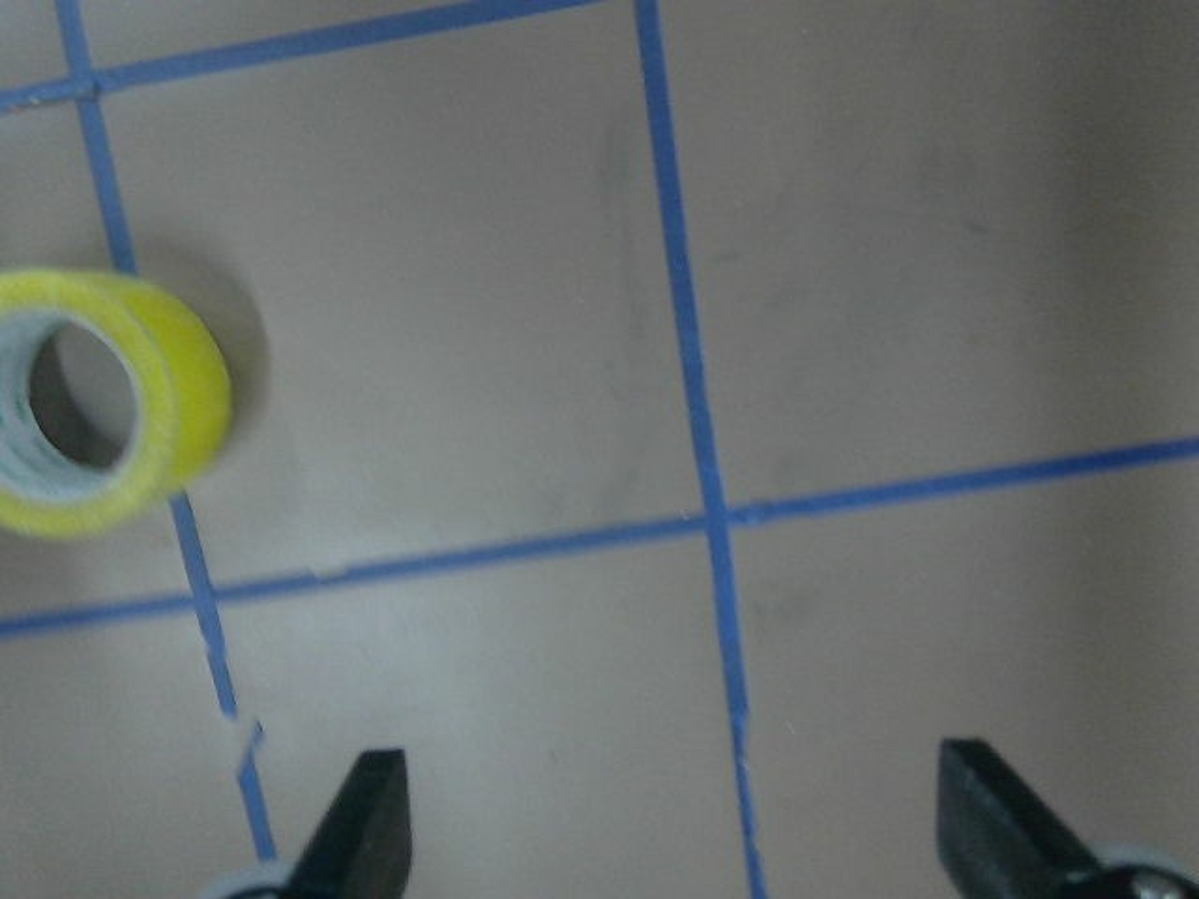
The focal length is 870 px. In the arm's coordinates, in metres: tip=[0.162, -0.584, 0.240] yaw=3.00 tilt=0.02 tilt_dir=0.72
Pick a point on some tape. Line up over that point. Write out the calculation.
Tape: at (51, 495)
Spot straight below the gripper: (638, 507)
Gap right in the picture ≈ -0.246 m
Gap up in the picture ≈ 0.017 m
Picture right, in the arm's axes = (cos(yaw), sin(yaw)) = (cos(3.00), sin(3.00)) = (-0.990, 0.141)
Picture up, in the arm's axes = (-sin(yaw), cos(yaw)) = (-0.141, -0.990)
Move = gap right × picture right + gap up × picture up = -0.246 × (-0.990, 0.141) + 0.017 × (-0.141, -0.990) = (0.241, -0.052) m
Goal = tip + move = (0.162, -0.584) + (0.241, -0.052) = (0.403, -0.636) m
Length of the move = √(0.241² + (-0.052)²) = 0.247 m
Lined up before the move (within 0.02 m)? 0.247 ≥ 0.02, so no
